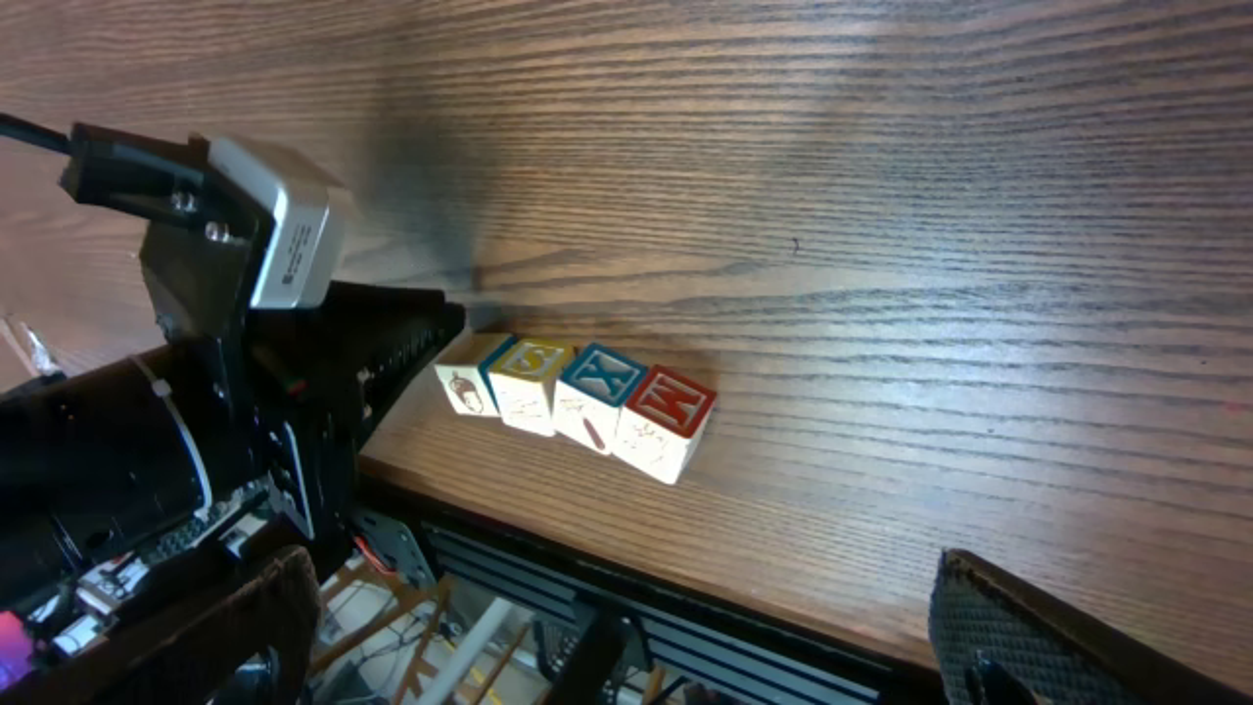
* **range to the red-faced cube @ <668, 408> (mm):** 254
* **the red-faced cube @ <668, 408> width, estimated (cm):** 3.2
